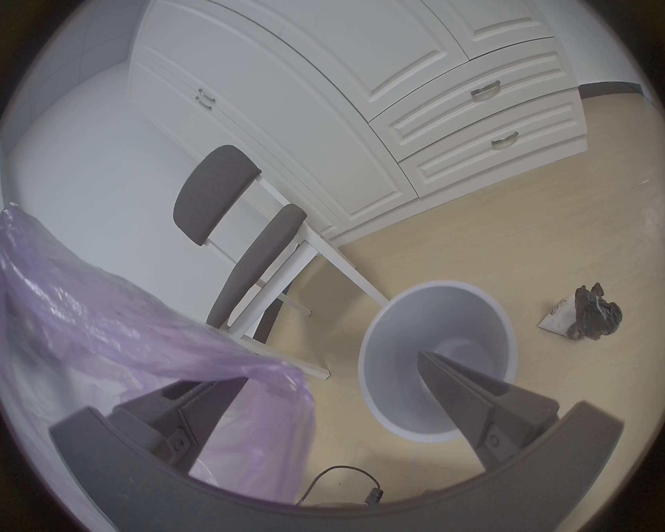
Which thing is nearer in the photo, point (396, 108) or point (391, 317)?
point (391, 317)

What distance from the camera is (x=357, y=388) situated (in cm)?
48.4

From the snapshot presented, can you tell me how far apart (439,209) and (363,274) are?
44.5 centimetres

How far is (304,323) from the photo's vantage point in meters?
0.890

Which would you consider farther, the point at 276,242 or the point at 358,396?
the point at 358,396

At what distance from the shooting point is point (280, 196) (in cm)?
63.5

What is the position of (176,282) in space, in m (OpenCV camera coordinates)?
(-0.869, 0.090, 0.794)

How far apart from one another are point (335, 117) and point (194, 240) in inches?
27.64

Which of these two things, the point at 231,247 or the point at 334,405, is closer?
the point at 334,405

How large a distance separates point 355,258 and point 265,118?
30.15 inches

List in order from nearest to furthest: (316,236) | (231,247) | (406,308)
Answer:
(406,308) < (316,236) < (231,247)

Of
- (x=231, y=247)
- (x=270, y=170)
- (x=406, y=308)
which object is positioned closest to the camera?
(x=406, y=308)

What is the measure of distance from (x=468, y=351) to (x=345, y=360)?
389 millimetres

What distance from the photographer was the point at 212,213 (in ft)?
1.903

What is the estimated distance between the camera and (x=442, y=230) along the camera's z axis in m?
0.614

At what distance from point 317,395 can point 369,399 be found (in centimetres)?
44.8

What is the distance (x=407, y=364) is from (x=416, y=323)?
10.8 centimetres

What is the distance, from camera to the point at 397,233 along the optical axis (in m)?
0.798

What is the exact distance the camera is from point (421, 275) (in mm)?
575

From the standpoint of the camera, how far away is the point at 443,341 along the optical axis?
0.369m

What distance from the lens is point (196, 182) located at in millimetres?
530

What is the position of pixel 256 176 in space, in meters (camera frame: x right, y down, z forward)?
(-0.285, -0.334, 0.595)

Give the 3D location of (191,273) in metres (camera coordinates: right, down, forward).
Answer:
(-0.815, 0.041, 0.866)
